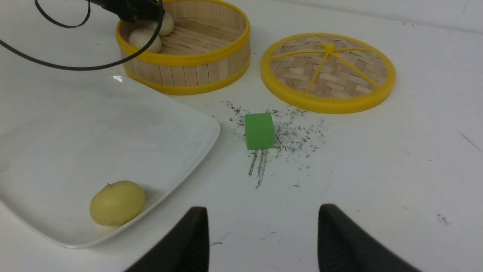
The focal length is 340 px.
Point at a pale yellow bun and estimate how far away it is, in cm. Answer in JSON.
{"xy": [117, 203], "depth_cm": 33.8}
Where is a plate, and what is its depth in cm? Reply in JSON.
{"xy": [181, 124], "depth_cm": 47.8}
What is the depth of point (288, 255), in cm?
34.6
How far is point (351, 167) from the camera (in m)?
0.434
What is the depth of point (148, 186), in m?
0.401
